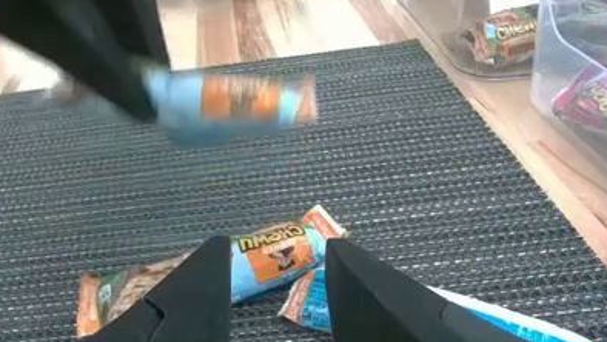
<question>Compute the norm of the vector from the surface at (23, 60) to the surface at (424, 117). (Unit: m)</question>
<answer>0.429 metres.</answer>
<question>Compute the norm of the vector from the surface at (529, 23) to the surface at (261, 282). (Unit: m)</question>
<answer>0.296 metres.</answer>
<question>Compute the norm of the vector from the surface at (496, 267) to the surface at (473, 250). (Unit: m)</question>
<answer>0.014 metres.</answer>
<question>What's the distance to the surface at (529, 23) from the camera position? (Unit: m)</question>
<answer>0.400 metres.</answer>
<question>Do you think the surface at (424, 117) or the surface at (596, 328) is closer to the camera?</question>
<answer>The surface at (596, 328).</answer>
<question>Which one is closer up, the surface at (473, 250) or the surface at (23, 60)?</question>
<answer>The surface at (473, 250).</answer>
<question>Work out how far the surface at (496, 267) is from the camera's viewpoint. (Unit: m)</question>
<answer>0.262 metres.</answer>
